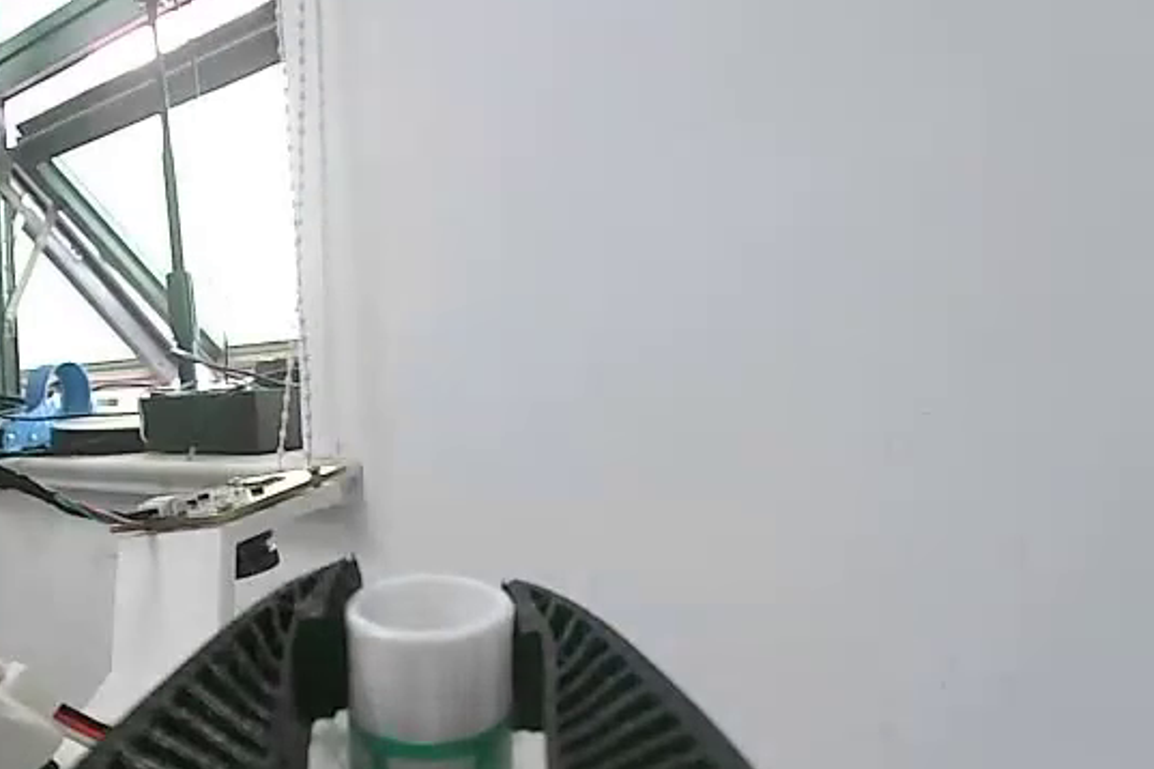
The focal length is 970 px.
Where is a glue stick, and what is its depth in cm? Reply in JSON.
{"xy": [430, 639], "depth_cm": 11.1}
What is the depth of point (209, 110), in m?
1.001
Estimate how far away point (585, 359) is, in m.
0.567
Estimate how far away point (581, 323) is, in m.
0.567
